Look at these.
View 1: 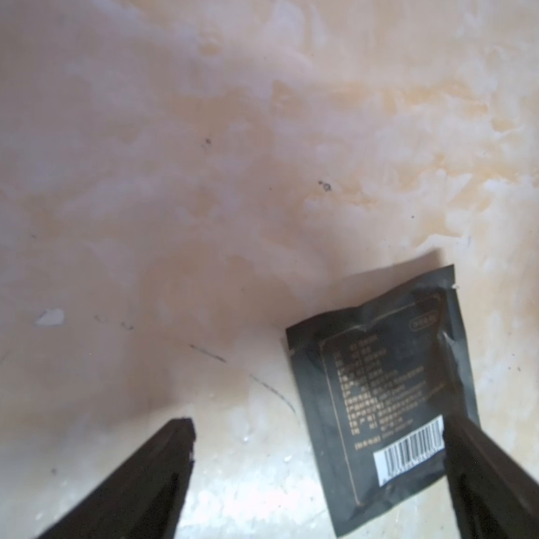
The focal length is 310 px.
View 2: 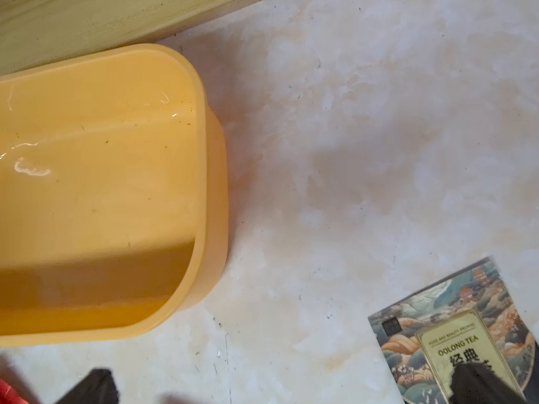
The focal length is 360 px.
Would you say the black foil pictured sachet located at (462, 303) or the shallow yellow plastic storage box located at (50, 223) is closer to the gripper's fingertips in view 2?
black foil pictured sachet

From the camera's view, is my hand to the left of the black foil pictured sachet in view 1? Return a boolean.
true

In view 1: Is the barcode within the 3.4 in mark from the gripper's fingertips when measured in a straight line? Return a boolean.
true

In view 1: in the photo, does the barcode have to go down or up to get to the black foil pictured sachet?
up

